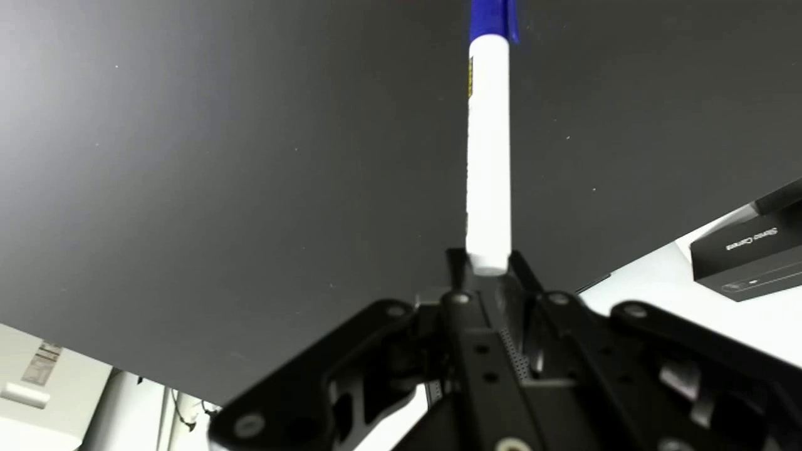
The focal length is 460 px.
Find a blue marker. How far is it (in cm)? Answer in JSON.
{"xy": [483, 124], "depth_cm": 17.4}
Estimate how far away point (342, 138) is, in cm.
37.6
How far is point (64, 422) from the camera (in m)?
1.44
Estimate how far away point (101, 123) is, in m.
0.34
